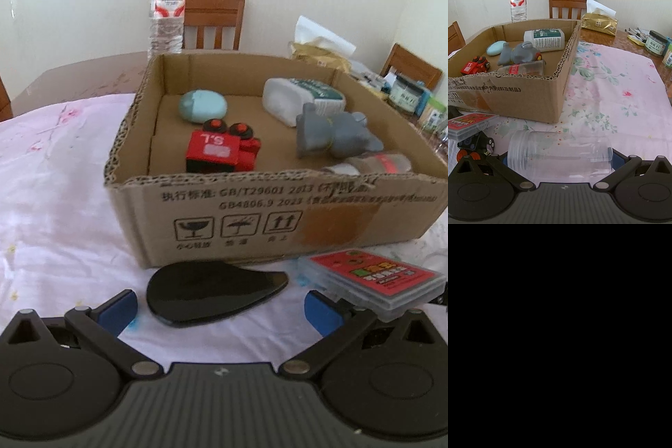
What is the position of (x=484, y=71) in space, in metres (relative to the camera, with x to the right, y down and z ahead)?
(-0.146, -0.080, 0.207)

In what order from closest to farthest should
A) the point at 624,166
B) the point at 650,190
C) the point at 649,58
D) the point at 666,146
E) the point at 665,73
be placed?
1. the point at 650,190
2. the point at 624,166
3. the point at 666,146
4. the point at 665,73
5. the point at 649,58

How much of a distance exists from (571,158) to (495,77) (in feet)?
0.345

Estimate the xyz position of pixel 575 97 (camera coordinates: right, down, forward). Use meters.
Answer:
(0.024, -0.023, 0.198)

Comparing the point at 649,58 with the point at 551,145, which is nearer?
the point at 551,145

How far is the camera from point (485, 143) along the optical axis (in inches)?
5.10

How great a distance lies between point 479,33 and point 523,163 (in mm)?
718

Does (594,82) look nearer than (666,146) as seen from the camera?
No

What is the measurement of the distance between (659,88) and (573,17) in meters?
1.083

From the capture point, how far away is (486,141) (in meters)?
0.132

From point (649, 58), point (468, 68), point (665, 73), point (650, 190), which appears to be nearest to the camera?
point (650, 190)

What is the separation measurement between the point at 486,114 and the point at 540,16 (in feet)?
4.133

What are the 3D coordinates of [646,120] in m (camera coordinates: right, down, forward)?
(0.138, 0.012, 0.171)

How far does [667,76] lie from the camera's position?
10.01 inches

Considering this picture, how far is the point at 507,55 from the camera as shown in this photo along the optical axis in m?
0.183

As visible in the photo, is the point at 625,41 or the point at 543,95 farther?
the point at 625,41

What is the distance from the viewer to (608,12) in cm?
30.5

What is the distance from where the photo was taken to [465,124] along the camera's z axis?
11.3cm

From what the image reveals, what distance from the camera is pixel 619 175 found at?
0.061 m

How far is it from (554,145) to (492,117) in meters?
0.099

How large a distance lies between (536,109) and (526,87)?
0.032m

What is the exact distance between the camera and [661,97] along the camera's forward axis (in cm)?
20.2

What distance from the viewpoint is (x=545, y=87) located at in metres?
0.113
